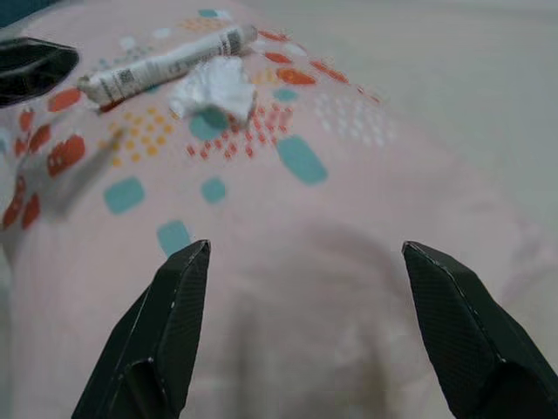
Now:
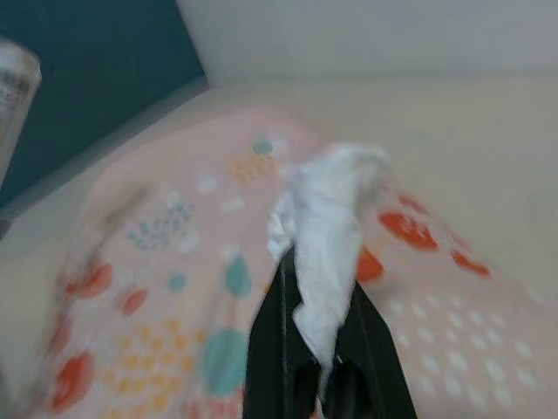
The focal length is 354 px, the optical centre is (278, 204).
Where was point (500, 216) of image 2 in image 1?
[391, 100]
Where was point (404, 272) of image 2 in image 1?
[328, 89]
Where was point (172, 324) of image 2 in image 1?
[156, 113]
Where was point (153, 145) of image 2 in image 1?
[86, 2]
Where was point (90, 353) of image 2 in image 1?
[81, 139]
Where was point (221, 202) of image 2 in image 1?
[178, 45]
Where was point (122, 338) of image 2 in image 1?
[111, 126]
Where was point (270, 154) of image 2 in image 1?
[216, 17]
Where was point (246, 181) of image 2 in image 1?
[198, 33]
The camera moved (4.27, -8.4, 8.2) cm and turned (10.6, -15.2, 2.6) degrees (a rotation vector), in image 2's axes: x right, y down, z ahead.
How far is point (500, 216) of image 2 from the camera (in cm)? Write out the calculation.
Same point in image 1: (391, 100)
Lens distortion: small
Without the rotation = (391, 100) rotated by (-10.6, 15.2, -2.6) degrees = (496, 152)
Shift in y = 152 − 216 = -64 px
Pixels from centre = 152 − 204 = -52 px
Depth = (focal length × move down − pixels from centre × move ahead) ÷ shift = (354 × (-8.4) − (-52) × 8.2) ÷ (-64) = (-2973.6 − (-426.4)) ÷ (-64) = -2547.2 ÷ (-64) = 39.8 cm
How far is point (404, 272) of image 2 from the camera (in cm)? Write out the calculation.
Same point in image 1: (328, 89)
Lens distortion: small
Without the rotation = (328, 89) rotated by (-10.6, 15.2, -2.6) degrees = (421, 148)
Shift in y = 148 − 272 = -124 px
Pixels from centre = 148 − 204 = -56 px
Depth = (focal length × move down − pixels from centre × move ahead) ÷ shift = (354 × (-8.4) − (-56) × 8.2) ÷ (-124) = (-2973.6 − (-459.2)) ÷ (-124) = -2514.4 ÷ (-124) = 20.3 cm
